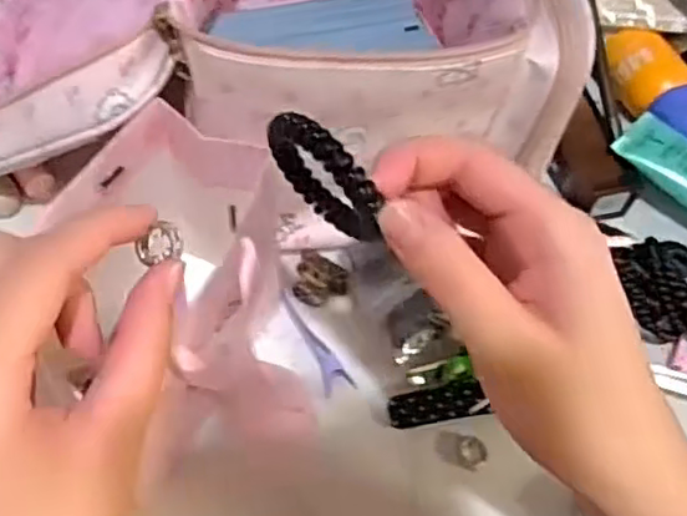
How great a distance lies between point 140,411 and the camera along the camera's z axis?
0.203 meters

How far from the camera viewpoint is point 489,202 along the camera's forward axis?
236mm

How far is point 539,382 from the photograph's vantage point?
0.227 m

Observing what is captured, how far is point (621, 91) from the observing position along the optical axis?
46.1 centimetres

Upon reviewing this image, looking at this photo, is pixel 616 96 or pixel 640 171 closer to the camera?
pixel 640 171

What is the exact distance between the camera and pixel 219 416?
1.068 ft

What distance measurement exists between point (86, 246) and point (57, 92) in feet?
0.507

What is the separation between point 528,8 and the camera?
0.343 m

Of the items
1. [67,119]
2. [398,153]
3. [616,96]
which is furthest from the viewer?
[616,96]

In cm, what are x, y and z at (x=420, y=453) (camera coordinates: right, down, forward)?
(3.2, 8.6, 36.5)

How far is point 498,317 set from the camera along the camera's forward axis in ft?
0.741

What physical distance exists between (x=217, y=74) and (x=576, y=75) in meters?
0.164

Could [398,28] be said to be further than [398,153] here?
Yes

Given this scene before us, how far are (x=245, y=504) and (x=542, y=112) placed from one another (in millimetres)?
219

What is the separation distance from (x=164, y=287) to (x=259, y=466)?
139 millimetres

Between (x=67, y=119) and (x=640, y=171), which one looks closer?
(x=67, y=119)

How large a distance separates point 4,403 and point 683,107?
0.404 metres

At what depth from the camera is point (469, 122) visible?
366 mm

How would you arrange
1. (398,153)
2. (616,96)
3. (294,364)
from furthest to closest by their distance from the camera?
1. (616,96)
2. (294,364)
3. (398,153)

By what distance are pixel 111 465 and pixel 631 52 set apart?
385 millimetres

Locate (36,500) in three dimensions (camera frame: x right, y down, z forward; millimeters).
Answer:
(-72, 56, 179)

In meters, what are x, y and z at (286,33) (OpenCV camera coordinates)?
(-0.031, -0.121, 0.401)

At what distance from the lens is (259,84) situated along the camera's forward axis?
12.36 inches
